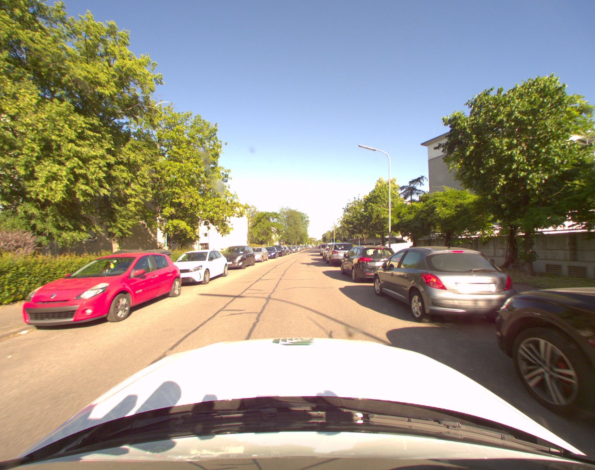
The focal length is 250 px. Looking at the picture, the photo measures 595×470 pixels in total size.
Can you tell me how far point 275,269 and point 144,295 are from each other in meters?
9.94

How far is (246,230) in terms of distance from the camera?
6884 cm

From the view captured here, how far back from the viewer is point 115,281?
5.42m

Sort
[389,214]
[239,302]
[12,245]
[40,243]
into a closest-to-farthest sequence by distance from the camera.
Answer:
[239,302], [12,245], [40,243], [389,214]

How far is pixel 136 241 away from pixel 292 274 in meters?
22.7

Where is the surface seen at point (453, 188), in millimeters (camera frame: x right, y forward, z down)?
(10004, 16695, -2928)

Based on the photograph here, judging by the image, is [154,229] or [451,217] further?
[154,229]

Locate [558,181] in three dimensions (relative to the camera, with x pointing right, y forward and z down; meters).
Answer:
(8.63, 8.74, -1.72)

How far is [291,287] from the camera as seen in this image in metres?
9.12

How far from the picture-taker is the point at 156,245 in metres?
30.8

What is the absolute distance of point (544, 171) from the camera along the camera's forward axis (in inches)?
356

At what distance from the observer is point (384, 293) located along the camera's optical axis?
7247mm

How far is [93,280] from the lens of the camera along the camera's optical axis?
548cm

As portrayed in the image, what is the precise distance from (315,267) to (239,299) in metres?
10.7

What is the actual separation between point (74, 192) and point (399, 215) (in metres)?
22.2

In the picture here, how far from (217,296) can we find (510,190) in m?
11.9

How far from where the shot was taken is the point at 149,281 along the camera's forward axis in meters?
6.49

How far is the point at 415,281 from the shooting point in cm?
493

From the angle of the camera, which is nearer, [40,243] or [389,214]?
[40,243]

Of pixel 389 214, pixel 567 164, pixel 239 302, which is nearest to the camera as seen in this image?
pixel 239 302

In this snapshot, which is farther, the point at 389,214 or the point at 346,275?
the point at 389,214

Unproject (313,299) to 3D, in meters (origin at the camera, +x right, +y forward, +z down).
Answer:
(0.44, 7.19, 1.82)

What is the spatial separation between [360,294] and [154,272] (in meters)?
6.05
